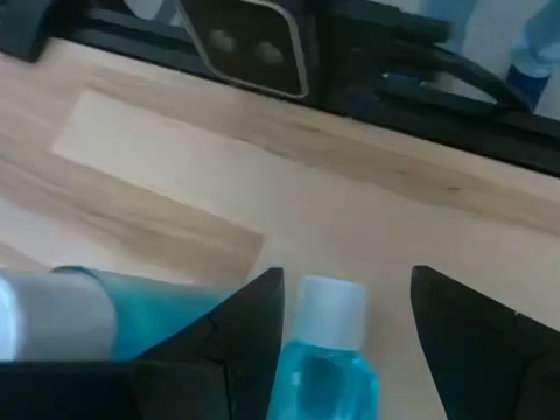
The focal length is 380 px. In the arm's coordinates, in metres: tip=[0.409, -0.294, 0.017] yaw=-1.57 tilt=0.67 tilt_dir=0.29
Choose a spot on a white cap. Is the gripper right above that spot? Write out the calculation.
White cap: pixel (18, 316)
Spot straight below the gripper: (363, 288)
Offset right in the image: about -0.039 m
Offset up in the image: about -0.012 m
Image right, in the arm's axes = (cos(yaw), sin(yaw)) = (cos(-1.57), sin(-1.57)) = (0.001, -1.000)
Image up, in the arm's axes = (-sin(yaw), cos(yaw)) = (1.000, 0.001)
Move = offset right * image right + offset up * image up = -0.039 * (0.001, -1.000) + (-0.012) * (1.000, 0.001) = (-0.012, 0.039) m
New position = tip + move = (0.409, -0.294) + (-0.012, 0.039) = (0.397, -0.255) m
Distance to move = sqrt((-0.012)^2 + 0.039^2) = 0.041 m
Lined up (within 0.02 m)? 0.041 >= 0.02, so no
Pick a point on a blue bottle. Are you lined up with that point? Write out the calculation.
Blue bottle: pixel (316, 355)
Spot straight below the gripper: (363, 288)
Offset right in the image: about -0.010 m
Offset up in the image: about -0.021 m
Image right, in the arm's axes = (cos(yaw), sin(yaw)) = (cos(-1.57), sin(-1.57)) = (0.001, -1.000)
Image up, in the arm's axes = (-sin(yaw), cos(yaw)) = (1.000, 0.001)
Move = offset right * image right + offset up * image up = -0.010 * (0.001, -1.000) + (-0.021) * (1.000, 0.001) = (-0.021, 0.010) m
New position = tip + move = (0.409, -0.294) + (-0.021, 0.010) = (0.388, -0.284) m
Distance to move = sqrt((-0.021)^2 + 0.010^2) = 0.023 m
Lined up (within 0.02 m)? 0.023 >= 0.02, so no
